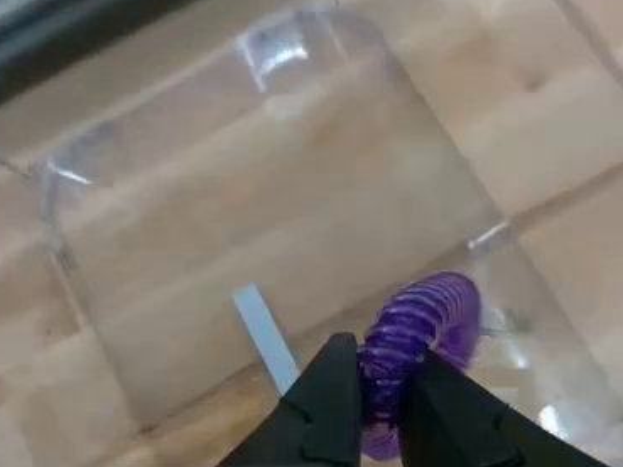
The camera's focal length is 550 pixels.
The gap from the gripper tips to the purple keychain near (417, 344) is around 1.3 cm.
